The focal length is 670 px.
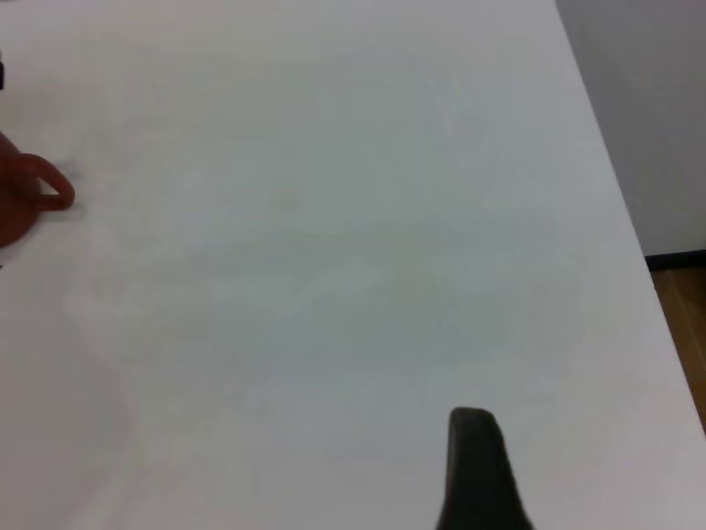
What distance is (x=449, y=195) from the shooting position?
58.5 centimetres

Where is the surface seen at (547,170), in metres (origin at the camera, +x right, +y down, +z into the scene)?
(0.178, -0.089, 0.597)

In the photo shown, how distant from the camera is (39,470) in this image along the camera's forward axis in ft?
1.55

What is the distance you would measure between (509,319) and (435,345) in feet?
0.21

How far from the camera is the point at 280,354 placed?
513 millimetres

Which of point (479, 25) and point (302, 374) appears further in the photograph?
point (479, 25)

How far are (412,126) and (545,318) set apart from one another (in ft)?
0.72

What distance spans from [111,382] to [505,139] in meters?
0.40

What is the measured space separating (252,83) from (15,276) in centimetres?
27.6

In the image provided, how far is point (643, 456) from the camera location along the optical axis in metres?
0.47

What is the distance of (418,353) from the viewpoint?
1.682 ft

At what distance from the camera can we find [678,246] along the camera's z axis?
1.46 meters

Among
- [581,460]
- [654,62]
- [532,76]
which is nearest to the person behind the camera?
[581,460]

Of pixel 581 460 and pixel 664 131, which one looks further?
pixel 664 131

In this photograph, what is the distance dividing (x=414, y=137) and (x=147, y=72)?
269mm

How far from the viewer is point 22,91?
0.65m

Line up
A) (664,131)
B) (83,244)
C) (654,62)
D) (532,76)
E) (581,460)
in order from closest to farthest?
(581,460) < (83,244) < (532,76) < (654,62) < (664,131)

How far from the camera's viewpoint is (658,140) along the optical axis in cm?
111.2

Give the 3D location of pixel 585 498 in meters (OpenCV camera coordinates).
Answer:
(0.162, 0.155, 0.461)

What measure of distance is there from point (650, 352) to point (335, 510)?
263 mm

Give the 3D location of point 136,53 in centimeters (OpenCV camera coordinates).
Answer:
(-20.9, -21.6, 67.2)

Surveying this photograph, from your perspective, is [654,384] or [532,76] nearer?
[654,384]

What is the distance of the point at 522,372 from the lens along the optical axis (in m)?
0.51
